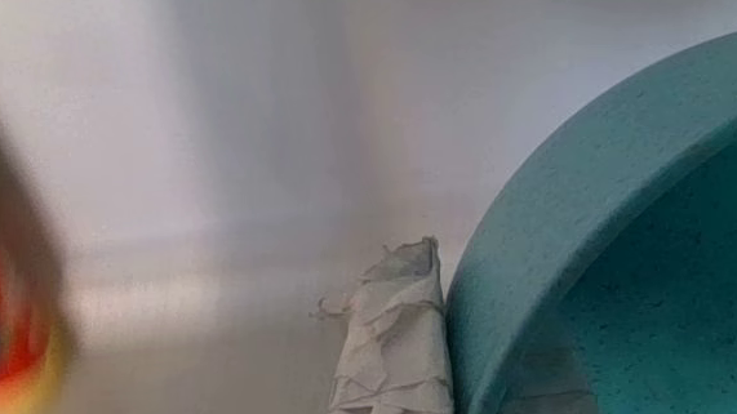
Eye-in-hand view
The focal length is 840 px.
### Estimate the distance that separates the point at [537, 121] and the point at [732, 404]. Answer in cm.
25.7 cm

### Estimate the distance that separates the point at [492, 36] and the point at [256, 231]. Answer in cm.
15.6 cm

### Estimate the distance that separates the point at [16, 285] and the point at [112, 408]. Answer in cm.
7.9 cm

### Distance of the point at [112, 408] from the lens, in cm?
42.6 cm

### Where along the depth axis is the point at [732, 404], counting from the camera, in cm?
17.4 cm

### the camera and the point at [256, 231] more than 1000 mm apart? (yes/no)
no

